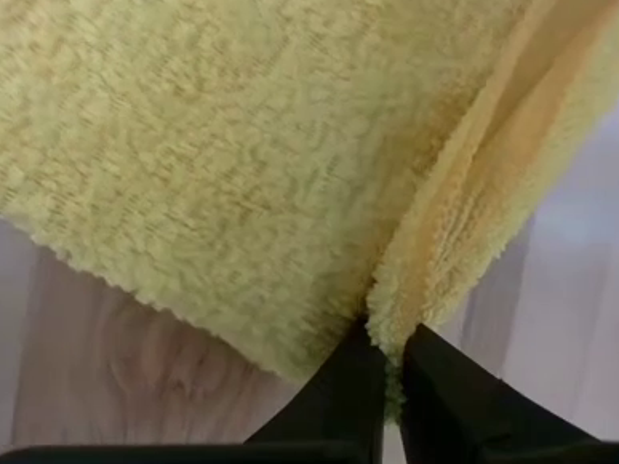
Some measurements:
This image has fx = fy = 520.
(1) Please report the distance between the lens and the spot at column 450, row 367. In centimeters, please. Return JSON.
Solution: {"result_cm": 7.7}
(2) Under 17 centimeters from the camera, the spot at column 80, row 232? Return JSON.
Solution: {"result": true}
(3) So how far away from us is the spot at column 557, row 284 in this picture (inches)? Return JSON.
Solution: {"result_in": 5.0}
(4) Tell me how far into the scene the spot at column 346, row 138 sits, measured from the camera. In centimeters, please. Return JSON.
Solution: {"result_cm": 10.1}
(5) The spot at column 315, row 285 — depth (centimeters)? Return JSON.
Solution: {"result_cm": 10.1}
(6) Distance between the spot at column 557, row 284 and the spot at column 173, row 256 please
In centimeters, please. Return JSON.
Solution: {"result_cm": 9.4}
